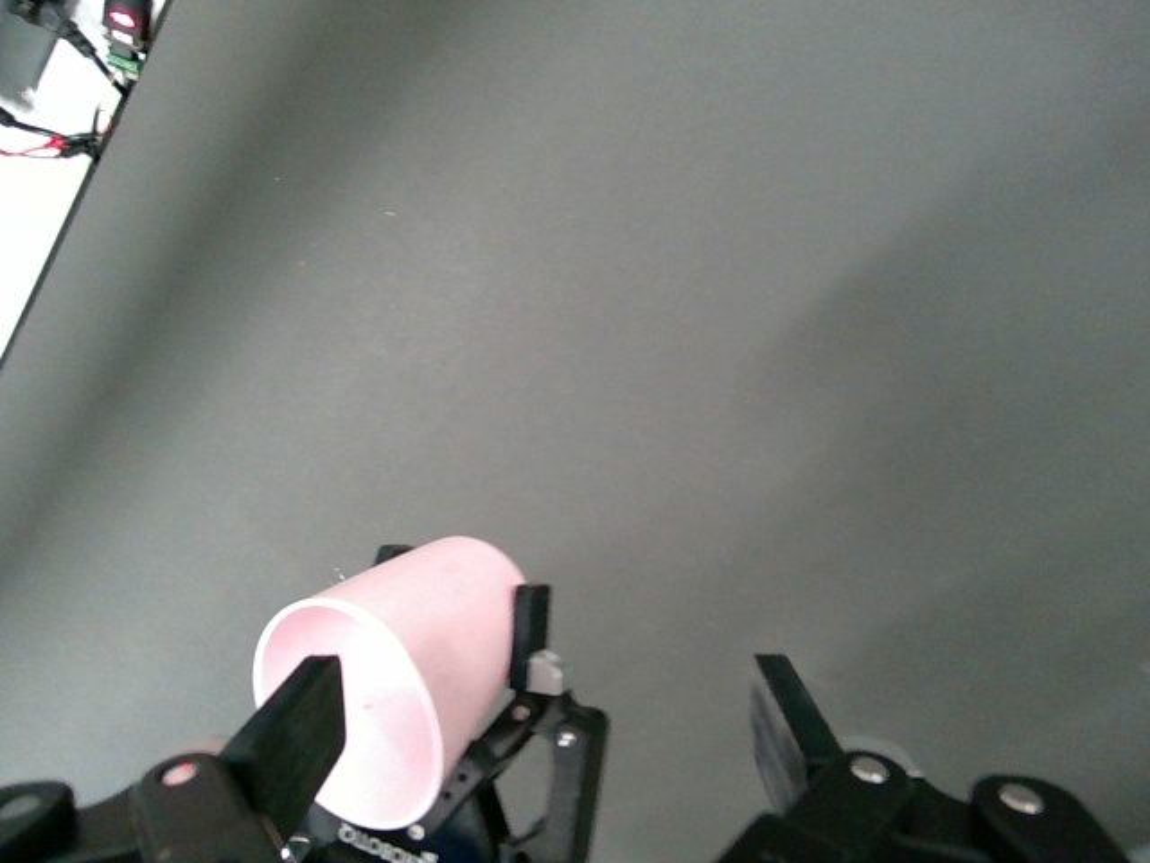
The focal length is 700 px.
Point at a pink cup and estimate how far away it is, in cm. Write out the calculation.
Position in the image: (417, 628)
Opposite edges: (359, 573), (449, 770)
Apparent size = sqrt((449 - 359)^2 + (770 - 573)^2) = 217 px
Real size ≈ 6.7 cm
Depth = focal length * real size / apparent size = 700 * 6.7 / 217 = 21.6 cm
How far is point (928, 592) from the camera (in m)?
0.626
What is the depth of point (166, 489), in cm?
74.9
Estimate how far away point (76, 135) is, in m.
0.624
